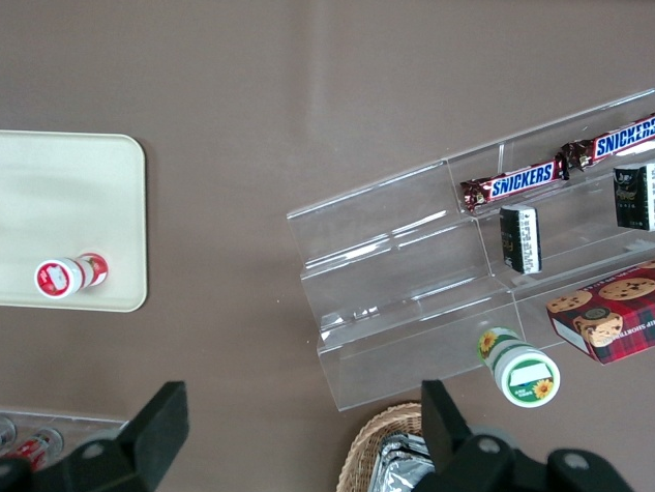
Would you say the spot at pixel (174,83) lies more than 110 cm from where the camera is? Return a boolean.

false

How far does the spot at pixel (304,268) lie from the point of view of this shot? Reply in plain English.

Close to 59.7 cm.

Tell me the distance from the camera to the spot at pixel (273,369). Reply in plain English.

About 62.6 cm from the camera.

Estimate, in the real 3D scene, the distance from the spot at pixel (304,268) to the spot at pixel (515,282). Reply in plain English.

I get 28.1 cm.

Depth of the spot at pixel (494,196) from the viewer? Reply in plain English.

That's 50.5 cm.

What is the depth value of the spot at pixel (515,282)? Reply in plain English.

Maybe 50.0 cm.

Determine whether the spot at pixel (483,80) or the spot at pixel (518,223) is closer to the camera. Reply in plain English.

It's the spot at pixel (518,223).

